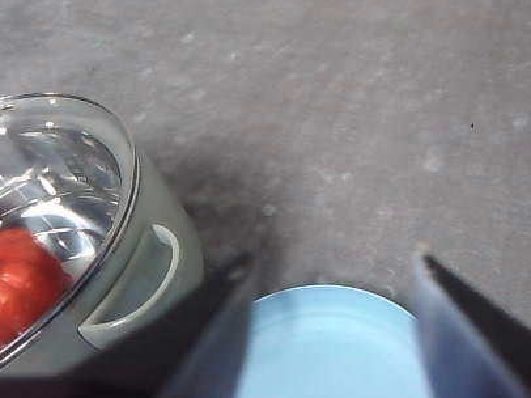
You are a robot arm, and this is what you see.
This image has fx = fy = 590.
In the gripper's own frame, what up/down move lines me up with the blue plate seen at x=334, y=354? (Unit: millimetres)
down by 200 millimetres
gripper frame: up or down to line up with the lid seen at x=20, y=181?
down
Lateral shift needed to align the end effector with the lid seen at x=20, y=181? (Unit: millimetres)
left by 237 millimetres
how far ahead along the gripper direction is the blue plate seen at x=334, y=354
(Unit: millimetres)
~209 millimetres
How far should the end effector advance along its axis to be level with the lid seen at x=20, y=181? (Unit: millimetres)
~294 millimetres
